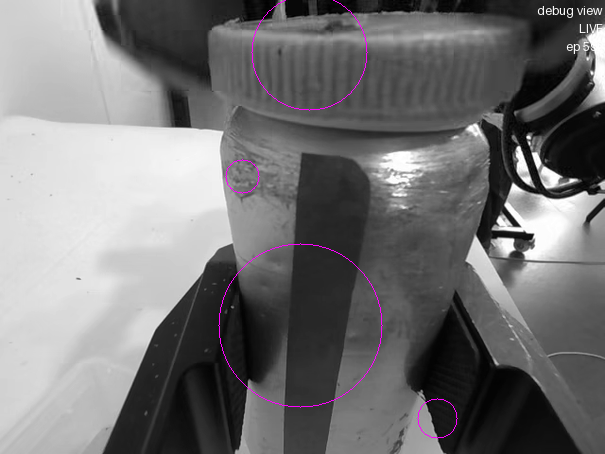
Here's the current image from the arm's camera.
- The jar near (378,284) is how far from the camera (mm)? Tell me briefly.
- The camera is 58 millimetres from the jar near (378,284).
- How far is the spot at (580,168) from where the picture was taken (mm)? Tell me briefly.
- Looks like 278 millimetres.
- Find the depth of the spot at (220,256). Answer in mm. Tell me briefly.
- The spot at (220,256) sits about 79 millimetres away.
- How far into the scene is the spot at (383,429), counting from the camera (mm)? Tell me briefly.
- Around 78 millimetres.
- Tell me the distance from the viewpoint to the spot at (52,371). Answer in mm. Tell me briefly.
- About 233 millimetres.
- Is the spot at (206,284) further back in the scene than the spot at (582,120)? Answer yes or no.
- No
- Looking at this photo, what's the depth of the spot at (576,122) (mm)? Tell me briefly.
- Its depth is about 244 millimetres.
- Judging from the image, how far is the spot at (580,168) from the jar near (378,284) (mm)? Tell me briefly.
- Around 301 millimetres, point to point.
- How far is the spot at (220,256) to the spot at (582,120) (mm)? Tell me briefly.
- That's roughly 270 millimetres.
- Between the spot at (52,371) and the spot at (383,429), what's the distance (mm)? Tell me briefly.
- It comes to 239 millimetres.
